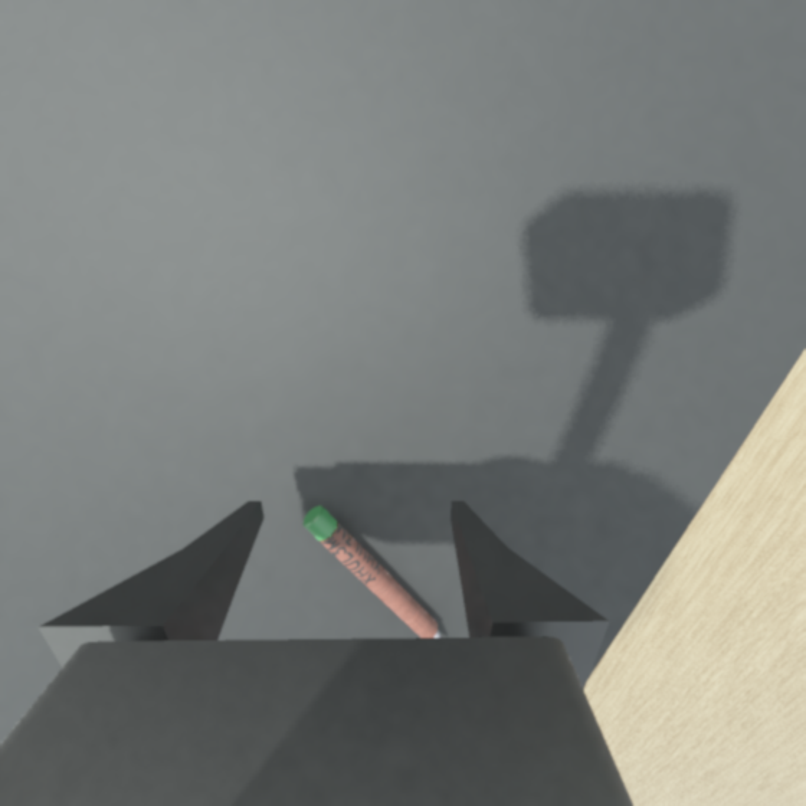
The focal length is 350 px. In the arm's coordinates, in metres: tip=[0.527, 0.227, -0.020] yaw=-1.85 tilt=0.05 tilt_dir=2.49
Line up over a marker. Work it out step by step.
Marker: at (369, 572)
Where the gripper would land: (363, 472)
Gap right in the picture: about 0.002 m
Gap up in the picture: about -0.059 m
Picture right, in the arm's axes = (cos(yaw), sin(yaw)) = (cos(-1.85), sin(-1.85)) = (-0.276, -0.961)
Picture up, in the arm's axes = (-sin(yaw), cos(yaw)) = (0.961, -0.276)
Move = gap right * picture right + gap up * picture up = 0.002 * (-0.276, -0.961) + (-0.059) * (0.961, -0.276) = (-0.057, 0.014) m
Goal = tip + move = (0.527, 0.227) + (-0.057, 0.014) = (0.470, 0.241) m
Distance to move = sqrt((-0.057)^2 + 0.014^2) = 0.059 m
Lined up before the move (within 0.02 m)? 0.059 >= 0.02, so no
